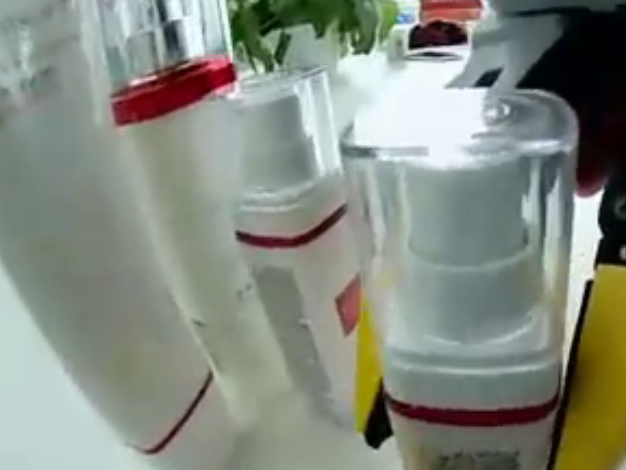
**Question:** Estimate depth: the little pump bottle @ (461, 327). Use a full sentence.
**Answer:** The distance from the camera to the little pump bottle @ (461, 327) comes out to 2.3 inches.

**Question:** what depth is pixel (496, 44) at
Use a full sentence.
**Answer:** From where the picture was taken, pixel (496, 44) is about 5.0 inches away.

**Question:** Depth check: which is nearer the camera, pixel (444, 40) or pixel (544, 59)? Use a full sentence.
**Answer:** Checking pixel (444, 40) against pixel (544, 59), the one with less depth is pixel (544, 59).

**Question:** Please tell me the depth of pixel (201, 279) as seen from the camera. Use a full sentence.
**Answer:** By my estimate, pixel (201, 279) is 6.1 inches from the camera.

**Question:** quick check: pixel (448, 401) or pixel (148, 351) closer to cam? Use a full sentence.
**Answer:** Of pixel (148, 351) and pixel (448, 401), the one nearer the lens is pixel (448, 401).

